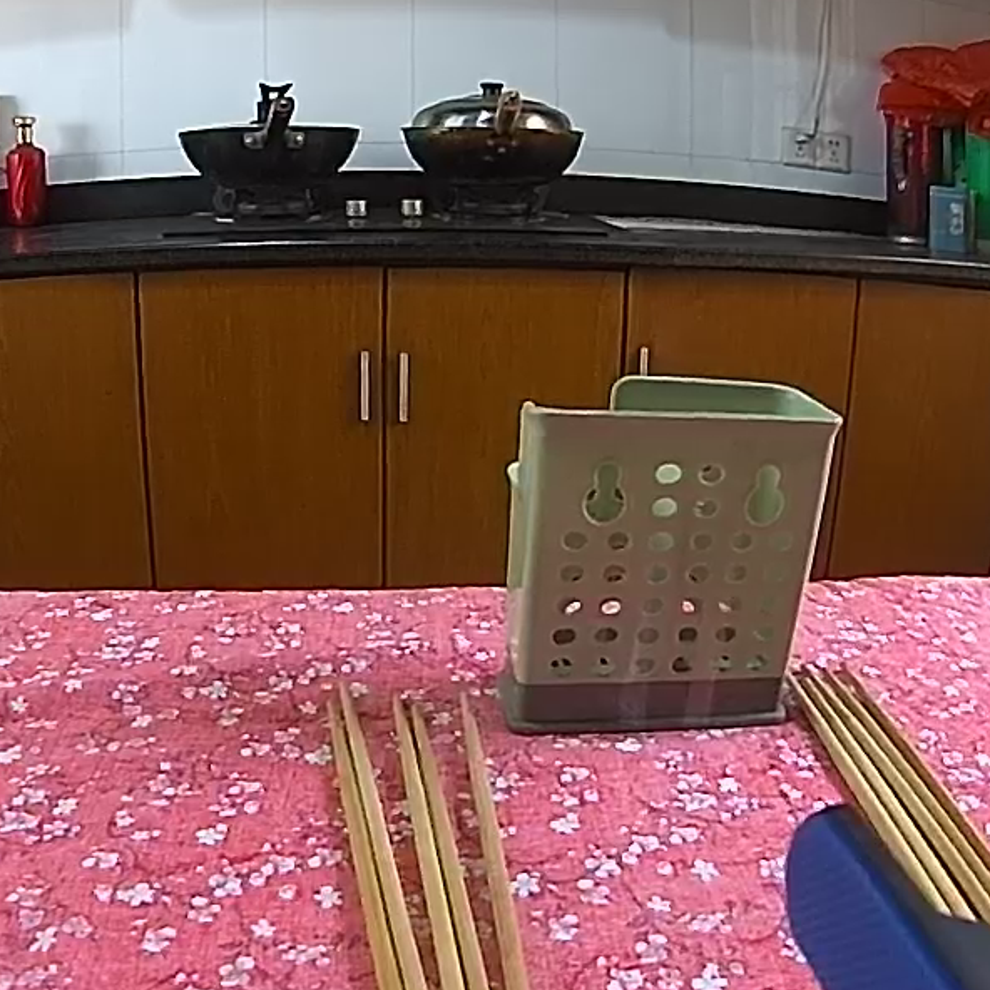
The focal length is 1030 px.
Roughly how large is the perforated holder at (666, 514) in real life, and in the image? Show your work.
Physical size ≈ 16.1 cm
Edge pixels: (662, 726), (678, 379)
Apparent size = √((678 - 662)² + (726 - 379)²) = 347 px
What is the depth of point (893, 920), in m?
0.086
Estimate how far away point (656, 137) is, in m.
2.013
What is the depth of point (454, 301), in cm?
155.0
